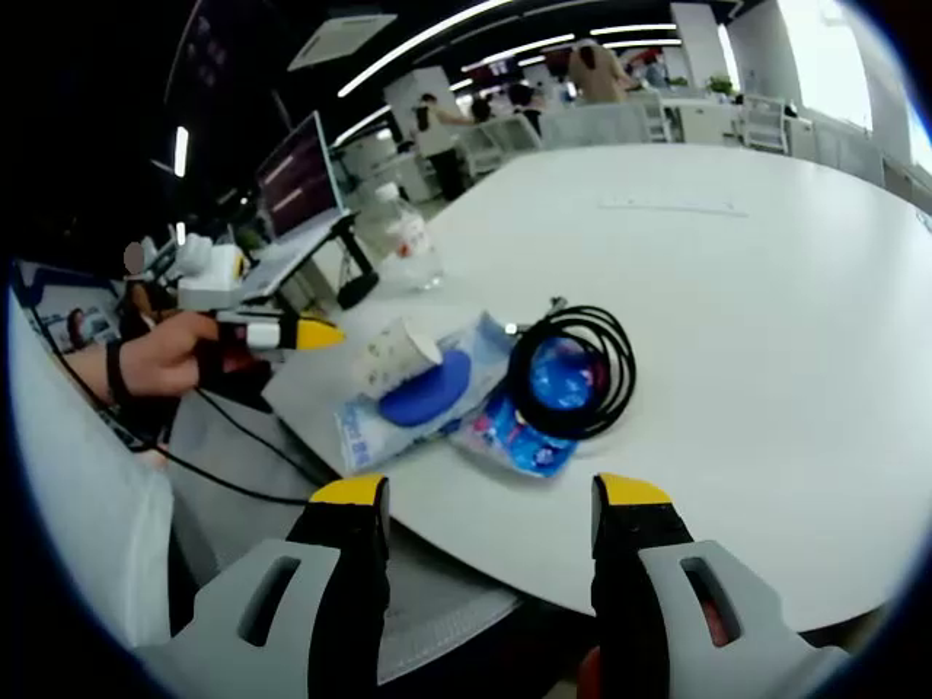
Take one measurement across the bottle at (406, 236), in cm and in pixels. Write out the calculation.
Actual size ≈ 5.6 cm
Opposite edges: (392, 244), (426, 226)
Size in the image = √((426 - 392)² + (244 - 226)²) = 38 px
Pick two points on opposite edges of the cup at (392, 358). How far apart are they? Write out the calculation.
Actual size ≈ 5.1 cm
Opposite edges: (379, 334), (405, 379)
Size in the image = √((405 - 379)² + (379 - 334)²) = 52 px
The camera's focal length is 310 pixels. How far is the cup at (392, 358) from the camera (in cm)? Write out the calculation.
Depth = focal length · actual size / size in the image = 310 · 5.1 / 52 = 30.4 cm
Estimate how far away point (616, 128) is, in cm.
85.2
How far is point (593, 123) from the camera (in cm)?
88.3
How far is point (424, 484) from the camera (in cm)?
24.0
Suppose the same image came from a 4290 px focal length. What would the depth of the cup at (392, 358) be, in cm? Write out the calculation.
Depth = focal length · actual size / size in the image = 4290 · 5.1 / 52 = 420.8 cm
